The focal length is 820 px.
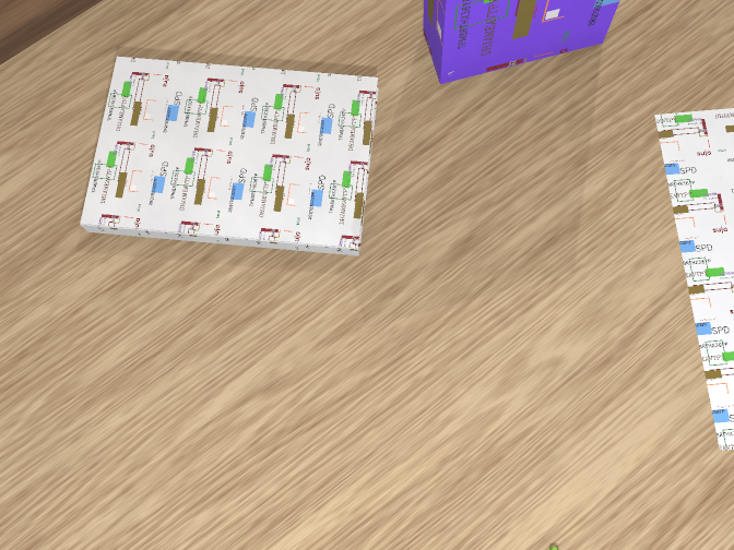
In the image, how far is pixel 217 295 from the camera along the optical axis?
27.49 inches

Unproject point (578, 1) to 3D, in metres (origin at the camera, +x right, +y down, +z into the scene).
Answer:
(0.174, -0.226, 0.671)

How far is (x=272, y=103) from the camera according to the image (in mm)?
726

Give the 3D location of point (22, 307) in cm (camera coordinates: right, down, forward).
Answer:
(-28.9, 2.7, 70.4)

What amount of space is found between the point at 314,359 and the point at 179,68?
0.949 ft

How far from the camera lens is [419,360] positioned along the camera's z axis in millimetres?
674

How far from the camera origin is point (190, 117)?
0.73 metres

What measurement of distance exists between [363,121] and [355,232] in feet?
0.34

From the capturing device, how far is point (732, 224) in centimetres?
69.3

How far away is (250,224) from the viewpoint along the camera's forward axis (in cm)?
69.5

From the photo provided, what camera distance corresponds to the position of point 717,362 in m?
0.66

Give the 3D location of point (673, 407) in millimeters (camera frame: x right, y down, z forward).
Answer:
(247, 107, 652)

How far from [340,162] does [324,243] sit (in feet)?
0.25

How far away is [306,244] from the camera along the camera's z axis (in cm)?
68.8

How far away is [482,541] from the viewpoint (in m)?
0.63
